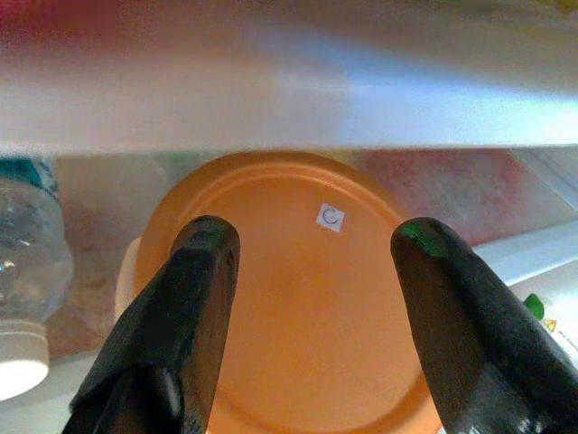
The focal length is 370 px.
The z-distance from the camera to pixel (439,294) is 7.4 cm.
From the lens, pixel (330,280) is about 19.5 cm away.
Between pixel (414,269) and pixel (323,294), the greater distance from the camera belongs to pixel (323,294).
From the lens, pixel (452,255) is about 7.8 cm away.
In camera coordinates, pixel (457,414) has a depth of 6.7 cm.
